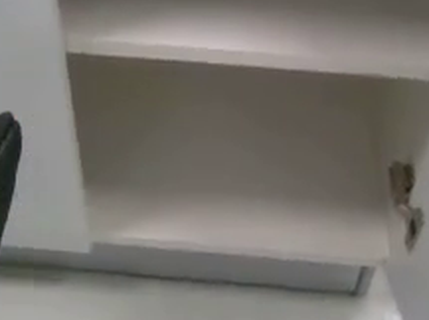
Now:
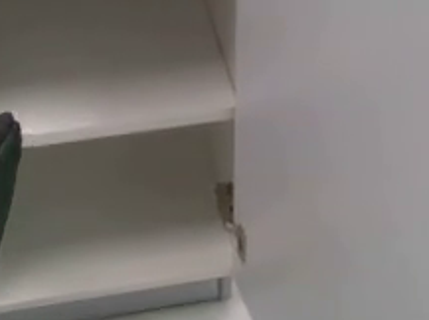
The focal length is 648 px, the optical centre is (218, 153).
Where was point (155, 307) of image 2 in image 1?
[284, 286]
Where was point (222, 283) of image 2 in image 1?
[364, 275]
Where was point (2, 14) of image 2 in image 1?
out of view
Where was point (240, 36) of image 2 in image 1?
out of view
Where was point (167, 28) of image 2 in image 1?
out of view
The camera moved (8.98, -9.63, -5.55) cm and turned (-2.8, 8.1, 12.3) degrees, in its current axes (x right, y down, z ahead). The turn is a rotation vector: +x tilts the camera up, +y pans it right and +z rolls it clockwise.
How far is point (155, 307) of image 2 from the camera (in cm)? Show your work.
Same point in image 1: (284, 286)
Lens distortion: small
Without the rotation = (284, 286) rotated by (2.8, -8.1, -12.3) degrees = (216, 246)
Shift in x = 216 - 155 = 61 px
Pixels from centre = 216 - 218 = -2 px
Depth = (focal length × move right - pixels from centre × move ahead) / shift = (648 × 8.98 - (-2) × (-5.55)) / 61 = (5819.04 - 11.1) / 61 = 5807.94 / 61 = 95.2 cm
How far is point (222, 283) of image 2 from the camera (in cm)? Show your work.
Same point in image 1: (364, 275)
Lens distortion: small
Without the rotation = (364, 275) rotated by (2.8, -8.1, -12.3) degrees = (289, 217)
Shift in x = 289 - 222 = 67 px
Pixels from centre = 289 - 218 = 71 px
Depth = (focal length × move right - pixels from centre × move ahead) / shift = (648 × 8.98 - 71 × (-5.55)) / 67 = (5819.04 - (-394.05)) / 67 = 6213.09 / 67 = 92.7 cm
